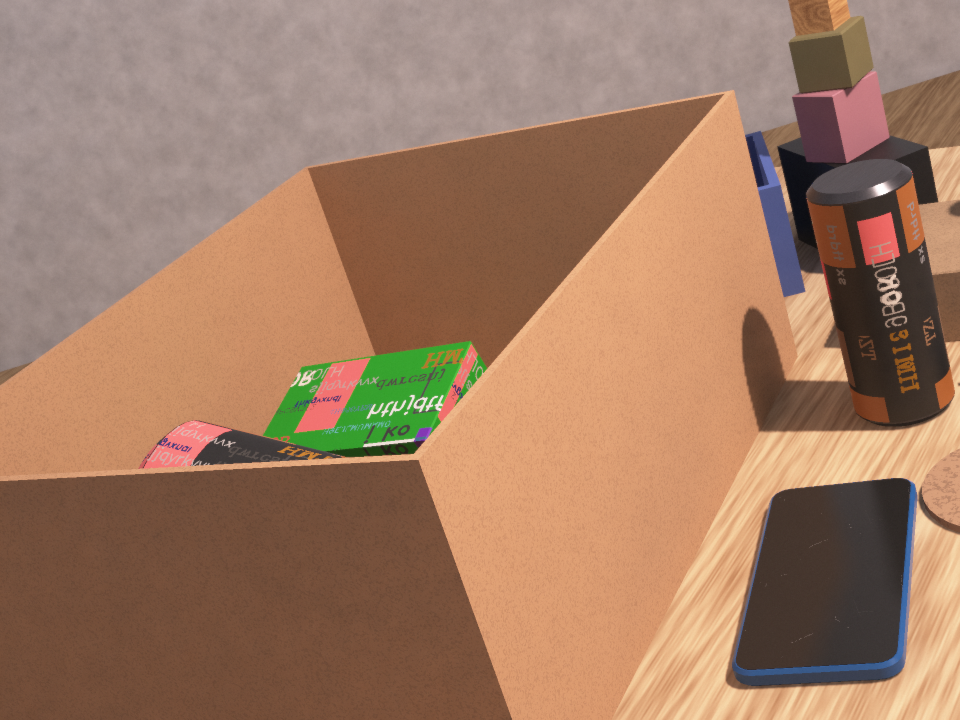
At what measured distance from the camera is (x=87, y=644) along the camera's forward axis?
2.073 feet

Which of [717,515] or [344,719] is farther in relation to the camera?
[717,515]

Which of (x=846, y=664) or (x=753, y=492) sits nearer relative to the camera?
(x=846, y=664)

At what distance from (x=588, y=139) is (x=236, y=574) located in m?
0.40

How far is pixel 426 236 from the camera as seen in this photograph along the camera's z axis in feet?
3.10

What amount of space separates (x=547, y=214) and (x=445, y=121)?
275.3 cm

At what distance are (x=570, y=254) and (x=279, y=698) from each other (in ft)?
1.30

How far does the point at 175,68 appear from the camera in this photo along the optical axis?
351.0 cm

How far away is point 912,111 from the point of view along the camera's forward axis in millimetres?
3448

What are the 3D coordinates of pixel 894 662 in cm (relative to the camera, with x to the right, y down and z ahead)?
(16.7, 12.2, 58.3)

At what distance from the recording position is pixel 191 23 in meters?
3.47

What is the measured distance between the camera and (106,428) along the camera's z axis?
780 millimetres

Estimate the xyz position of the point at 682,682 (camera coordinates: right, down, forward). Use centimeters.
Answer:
(8.7, 13.9, 62.3)

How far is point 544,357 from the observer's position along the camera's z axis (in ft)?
1.93

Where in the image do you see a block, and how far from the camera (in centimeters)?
(841, 121), 93.3 centimeters

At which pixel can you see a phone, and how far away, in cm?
(830, 586), 64.0 cm

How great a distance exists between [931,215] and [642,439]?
333mm

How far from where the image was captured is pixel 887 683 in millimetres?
583

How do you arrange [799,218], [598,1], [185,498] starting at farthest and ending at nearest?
[598,1]
[799,218]
[185,498]
